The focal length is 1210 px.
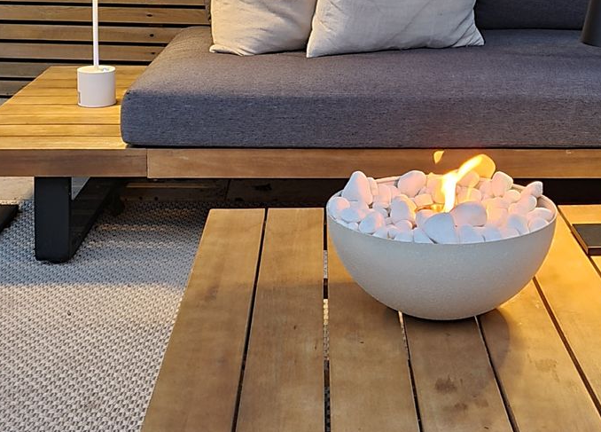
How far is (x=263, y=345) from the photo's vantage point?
1688 millimetres

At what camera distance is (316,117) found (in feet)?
9.62

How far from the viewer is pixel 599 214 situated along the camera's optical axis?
2271mm

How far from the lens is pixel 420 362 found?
162 cm

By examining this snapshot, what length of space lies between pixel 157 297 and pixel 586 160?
1088mm

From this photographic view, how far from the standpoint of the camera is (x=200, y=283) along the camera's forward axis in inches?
76.5

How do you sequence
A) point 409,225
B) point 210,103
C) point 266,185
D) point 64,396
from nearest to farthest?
1. point 409,225
2. point 64,396
3. point 210,103
4. point 266,185

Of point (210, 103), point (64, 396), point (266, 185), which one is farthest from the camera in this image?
point (266, 185)

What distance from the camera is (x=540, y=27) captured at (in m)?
3.62

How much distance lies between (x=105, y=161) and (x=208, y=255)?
3.06 feet

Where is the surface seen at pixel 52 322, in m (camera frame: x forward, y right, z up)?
(2.66, -0.53, -0.23)

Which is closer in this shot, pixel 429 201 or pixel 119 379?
pixel 429 201

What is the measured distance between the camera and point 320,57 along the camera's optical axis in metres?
3.18

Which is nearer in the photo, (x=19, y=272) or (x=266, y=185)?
(x=19, y=272)

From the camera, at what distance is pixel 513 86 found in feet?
9.61

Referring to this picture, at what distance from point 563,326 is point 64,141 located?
1590 mm

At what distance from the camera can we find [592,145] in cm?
293

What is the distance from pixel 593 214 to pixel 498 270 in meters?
0.69

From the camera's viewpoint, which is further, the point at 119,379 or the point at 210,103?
the point at 210,103

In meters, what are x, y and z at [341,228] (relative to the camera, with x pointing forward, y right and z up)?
(1.71, 0.06, -0.02)

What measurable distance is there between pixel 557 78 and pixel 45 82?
5.10 feet

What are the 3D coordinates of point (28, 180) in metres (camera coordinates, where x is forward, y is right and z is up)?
(3.78, -0.83, 0.11)

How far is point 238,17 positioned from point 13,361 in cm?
122
